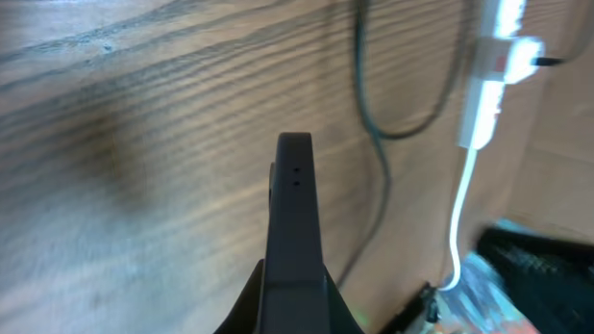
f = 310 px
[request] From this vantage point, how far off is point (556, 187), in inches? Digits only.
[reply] 28.4
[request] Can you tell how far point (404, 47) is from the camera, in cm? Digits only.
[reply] 29.0
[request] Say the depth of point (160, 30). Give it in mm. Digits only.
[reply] 155
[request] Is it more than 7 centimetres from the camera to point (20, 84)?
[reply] Yes.
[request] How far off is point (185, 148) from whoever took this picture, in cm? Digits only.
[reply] 18.4
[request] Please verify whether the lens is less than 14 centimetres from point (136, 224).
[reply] No.
